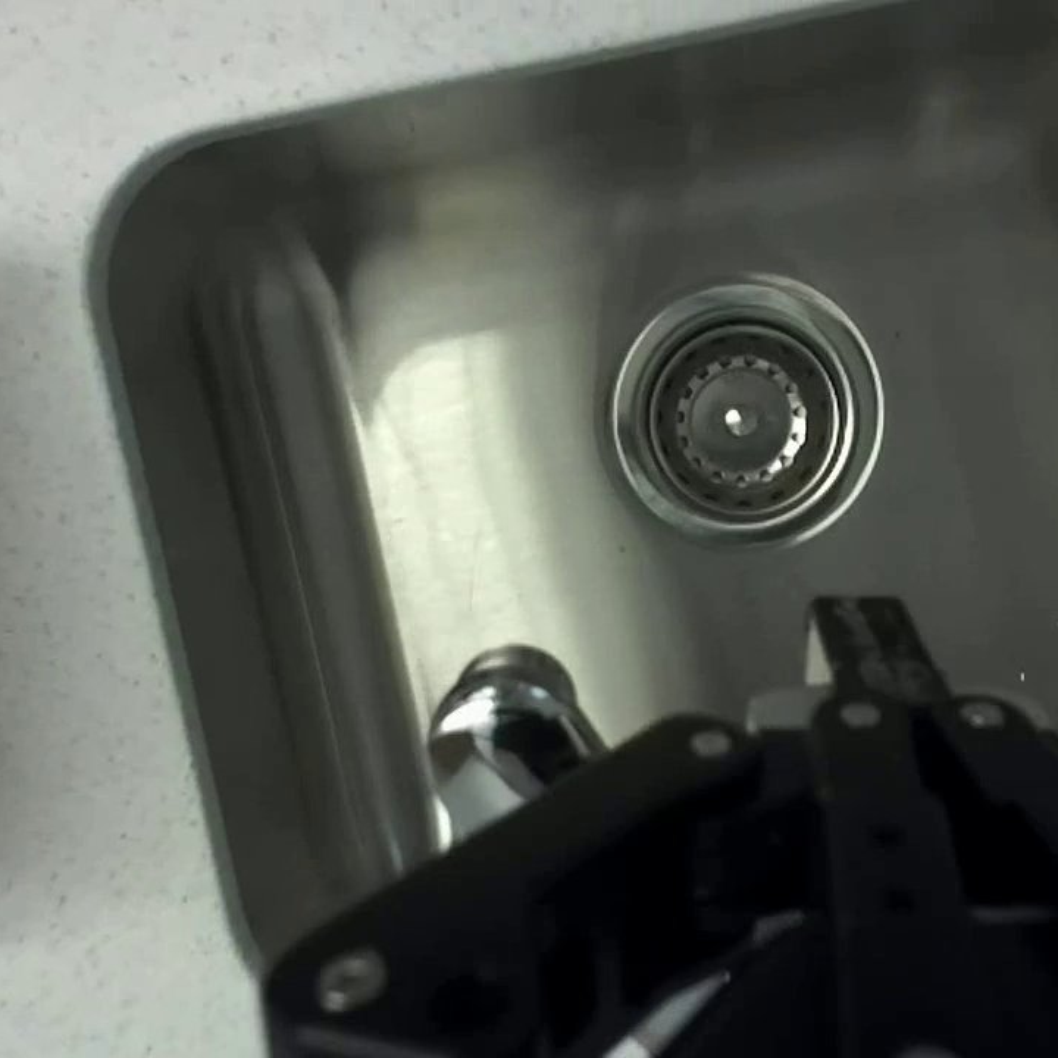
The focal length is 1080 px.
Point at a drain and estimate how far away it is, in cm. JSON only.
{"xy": [744, 401], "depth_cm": 47.7}
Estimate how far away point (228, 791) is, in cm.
33.8
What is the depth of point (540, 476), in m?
0.467
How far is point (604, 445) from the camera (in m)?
0.468
